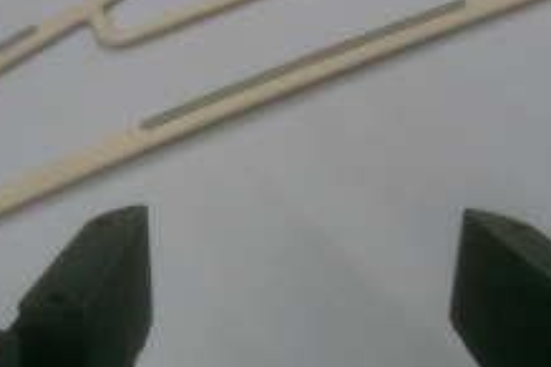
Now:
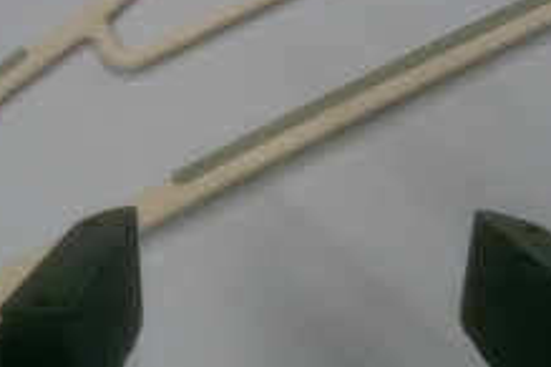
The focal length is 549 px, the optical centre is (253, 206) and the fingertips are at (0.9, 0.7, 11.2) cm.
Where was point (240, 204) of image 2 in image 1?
[192, 148]
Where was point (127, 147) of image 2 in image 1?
[109, 102]
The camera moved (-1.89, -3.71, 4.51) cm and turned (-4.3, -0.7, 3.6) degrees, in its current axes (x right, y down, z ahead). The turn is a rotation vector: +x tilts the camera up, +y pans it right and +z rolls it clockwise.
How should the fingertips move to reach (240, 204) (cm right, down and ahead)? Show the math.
Match in image 1: (192, 148)
Lens distortion: small
Without the rotation = (192, 148) rotated by (4.3, 0.7, -3.6) degrees = (193, 110)
Shift in y = 110 − 204 = -94 px
Pixels from centre = 110 − 206 = -96 px
Depth = (focal length × move down − pixels from centre × move ahead) ÷ shift = (549 × (-3.71) − (-96) × 4.51) ÷ (-94) = (-2036.79 − (-432.96)) ÷ (-94) = -1603.83 ÷ (-94) = 17.1 cm
Right of the camera = (x − centre x) × depth ÷ focal length = (240 − 253) × 17.1 ÷ 549 = -0.4 cm
Down from the camera = (y − centre y) × depth ÷ focal length = (204 − 206) × 17.1 ÷ 549 = -0.1 cm
Offset = (right, down, depth) − fingertips = (-0.4, -0.1, 17.1) − (0.9, 0.7, 11.2) = (-1.3, -0.8, 5.9) cm
Would closing now pinch that exact spot? no
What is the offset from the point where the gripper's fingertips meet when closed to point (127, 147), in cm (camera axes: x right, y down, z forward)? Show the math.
Match in image 1: (109, 102)
Lens distortion: small
Without the rotation = (109, 102) rotated by (4.3, 0.7, -3.6) degrees = (106, 68)
Shift in y = 68 − 147 = -79 px
Pixels from centre = 68 − 206 = -138 px
Depth = (focal length × move down − pixels from centre × move ahead) ÷ shift = (549 × (-3.71) − (-138) × 4.51) ÷ (-79) = (-2036.79 − (-622.38)) ÷ (-79) = -1414.41 ÷ (-79) = 17.9 cm
Right of the camera = (x − centre x) × depth ÷ focal length = (127 − 253) × 17.9 ÷ 549 = -4.1 cm
Down from the camera = (y − centre y) × depth ÷ focal length = (147 − 206) × 17.9 ÷ 549 = -1.9 cm
Offset = (right, down, depth) − fingertips = (-4.1, -1.9, 17.9) − (0.9, 0.7, 11.2) = (-5.0, -2.6, 6.7) cm
Would closing now pinch that exact spot? no
